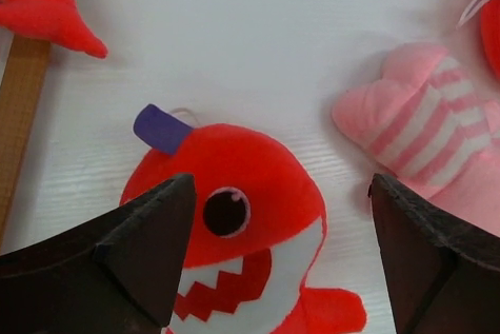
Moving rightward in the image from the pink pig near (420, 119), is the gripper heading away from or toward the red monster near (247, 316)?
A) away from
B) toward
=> A)
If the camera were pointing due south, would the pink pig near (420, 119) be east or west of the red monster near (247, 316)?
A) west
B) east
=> A)
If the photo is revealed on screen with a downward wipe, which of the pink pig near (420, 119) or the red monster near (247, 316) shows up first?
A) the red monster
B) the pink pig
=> B)
